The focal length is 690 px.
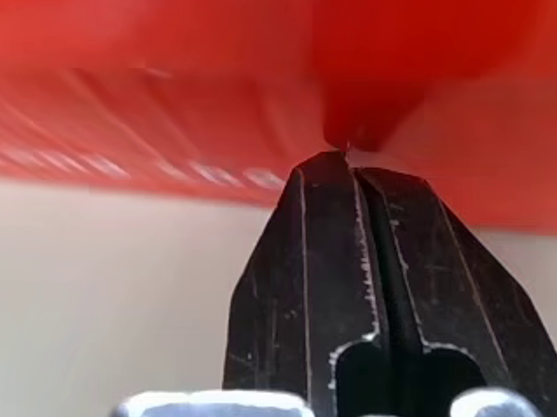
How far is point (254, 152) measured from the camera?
0.11 meters

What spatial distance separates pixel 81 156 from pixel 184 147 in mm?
23

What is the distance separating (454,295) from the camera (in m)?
0.07

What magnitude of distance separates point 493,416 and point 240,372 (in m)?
0.02

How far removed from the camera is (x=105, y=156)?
0.12 metres

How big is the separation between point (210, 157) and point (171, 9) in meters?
0.04

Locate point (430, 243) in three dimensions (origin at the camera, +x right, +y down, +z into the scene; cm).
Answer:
(1.6, 0.4, 7.3)

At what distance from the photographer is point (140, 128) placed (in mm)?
113

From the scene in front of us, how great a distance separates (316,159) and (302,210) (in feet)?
0.04

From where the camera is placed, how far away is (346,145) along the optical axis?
98 millimetres

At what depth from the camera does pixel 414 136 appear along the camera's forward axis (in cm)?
9.2

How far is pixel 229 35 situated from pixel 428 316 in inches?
1.61

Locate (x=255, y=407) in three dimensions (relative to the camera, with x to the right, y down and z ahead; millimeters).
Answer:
(-2, 15, 55)

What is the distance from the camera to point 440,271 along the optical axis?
6.9 cm

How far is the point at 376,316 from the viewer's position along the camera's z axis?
64mm

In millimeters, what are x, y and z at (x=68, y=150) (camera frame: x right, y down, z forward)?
(-38, -11, 126)

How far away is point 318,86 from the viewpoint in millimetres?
84
